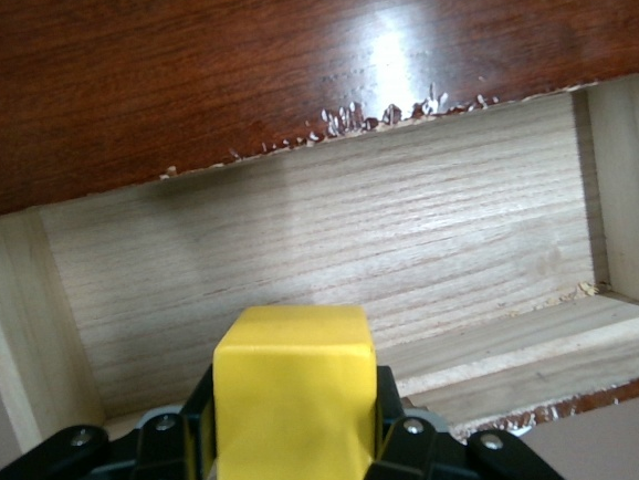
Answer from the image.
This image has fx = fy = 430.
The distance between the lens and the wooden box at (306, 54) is 0.140 metres.
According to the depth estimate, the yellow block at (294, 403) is 0.133 metres from the camera.
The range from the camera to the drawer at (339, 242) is 0.236 metres.
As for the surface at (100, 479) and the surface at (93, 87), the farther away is the surface at (93, 87).
